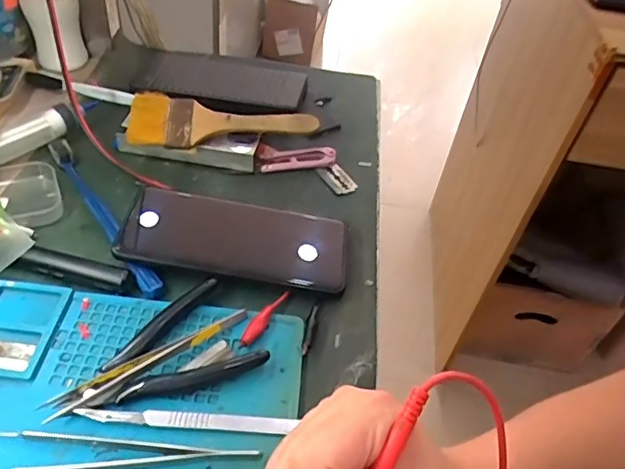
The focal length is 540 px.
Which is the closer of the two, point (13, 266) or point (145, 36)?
point (13, 266)

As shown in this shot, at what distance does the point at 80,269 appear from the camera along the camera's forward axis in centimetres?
36.5

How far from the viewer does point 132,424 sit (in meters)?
0.298

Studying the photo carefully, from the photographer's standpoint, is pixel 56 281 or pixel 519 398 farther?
pixel 519 398

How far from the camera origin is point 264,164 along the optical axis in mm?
475

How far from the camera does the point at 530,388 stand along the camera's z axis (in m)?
1.294

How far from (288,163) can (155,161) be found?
0.391 ft

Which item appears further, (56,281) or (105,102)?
(105,102)

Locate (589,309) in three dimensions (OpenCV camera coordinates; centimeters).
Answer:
(55.6, 15.0, 110.5)

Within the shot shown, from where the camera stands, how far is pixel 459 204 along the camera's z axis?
1.440 meters

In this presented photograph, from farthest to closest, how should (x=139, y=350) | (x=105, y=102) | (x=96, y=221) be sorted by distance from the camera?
(x=105, y=102) > (x=96, y=221) > (x=139, y=350)

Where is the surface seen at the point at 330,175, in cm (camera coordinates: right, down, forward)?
(1.6, -5.3, 47.9)

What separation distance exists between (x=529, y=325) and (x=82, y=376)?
103.6 centimetres

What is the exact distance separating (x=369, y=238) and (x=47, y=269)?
239 mm

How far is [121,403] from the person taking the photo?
306 mm

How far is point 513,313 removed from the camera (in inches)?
44.95

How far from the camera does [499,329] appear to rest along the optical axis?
1.178 meters

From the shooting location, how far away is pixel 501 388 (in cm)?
130.5

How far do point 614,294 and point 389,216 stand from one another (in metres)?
0.645

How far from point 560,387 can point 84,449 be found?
4.076 ft

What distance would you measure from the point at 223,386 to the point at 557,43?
29.86 inches

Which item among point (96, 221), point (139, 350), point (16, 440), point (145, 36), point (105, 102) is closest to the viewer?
point (16, 440)

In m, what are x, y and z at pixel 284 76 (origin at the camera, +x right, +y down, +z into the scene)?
(-0.029, -0.167, 0.568)
